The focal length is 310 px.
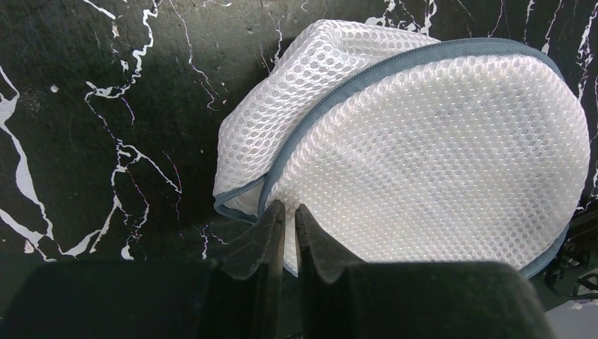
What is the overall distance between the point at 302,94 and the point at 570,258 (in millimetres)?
391

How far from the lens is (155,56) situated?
0.471 feet

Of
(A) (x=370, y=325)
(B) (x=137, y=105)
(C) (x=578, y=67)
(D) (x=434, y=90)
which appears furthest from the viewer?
(C) (x=578, y=67)

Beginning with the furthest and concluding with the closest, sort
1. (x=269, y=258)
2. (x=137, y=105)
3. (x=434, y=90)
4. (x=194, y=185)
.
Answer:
(x=194, y=185) > (x=137, y=105) > (x=434, y=90) > (x=269, y=258)

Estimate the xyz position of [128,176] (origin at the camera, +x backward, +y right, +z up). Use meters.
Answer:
(-0.159, -0.086, -0.002)

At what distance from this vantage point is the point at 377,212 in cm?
16.4

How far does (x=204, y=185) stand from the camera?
173 mm

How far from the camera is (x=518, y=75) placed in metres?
0.122

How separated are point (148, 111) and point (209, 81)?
0.111ft

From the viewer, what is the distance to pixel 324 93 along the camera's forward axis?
124 millimetres

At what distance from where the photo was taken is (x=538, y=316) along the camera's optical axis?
0.030 meters

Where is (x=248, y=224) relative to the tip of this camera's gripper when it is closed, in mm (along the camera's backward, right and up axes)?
(-42, -26, -15)

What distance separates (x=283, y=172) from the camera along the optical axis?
13.4 cm

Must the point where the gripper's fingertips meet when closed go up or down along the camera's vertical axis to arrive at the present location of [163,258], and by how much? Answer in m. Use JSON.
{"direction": "down", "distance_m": 0.034}

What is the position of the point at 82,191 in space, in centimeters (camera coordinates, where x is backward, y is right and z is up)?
(-15.4, -10.7, -0.9)

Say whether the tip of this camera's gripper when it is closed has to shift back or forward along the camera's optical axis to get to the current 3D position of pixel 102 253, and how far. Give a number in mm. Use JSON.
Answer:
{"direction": "forward", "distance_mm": 19}

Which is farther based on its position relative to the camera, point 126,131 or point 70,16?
point 126,131

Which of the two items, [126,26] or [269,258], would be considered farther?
[126,26]

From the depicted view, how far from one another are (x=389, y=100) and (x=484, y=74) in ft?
0.132

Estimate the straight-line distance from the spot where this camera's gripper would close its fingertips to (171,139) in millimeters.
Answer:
71

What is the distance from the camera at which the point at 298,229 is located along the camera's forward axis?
120mm

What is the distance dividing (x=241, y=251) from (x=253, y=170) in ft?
0.173

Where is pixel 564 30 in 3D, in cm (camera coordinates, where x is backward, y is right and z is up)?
(-22.1, 19.9, 10.4)

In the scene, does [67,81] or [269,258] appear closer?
[269,258]

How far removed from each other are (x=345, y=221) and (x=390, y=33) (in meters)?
0.091

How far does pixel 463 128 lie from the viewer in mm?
141

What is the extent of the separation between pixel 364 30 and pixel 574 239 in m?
0.360
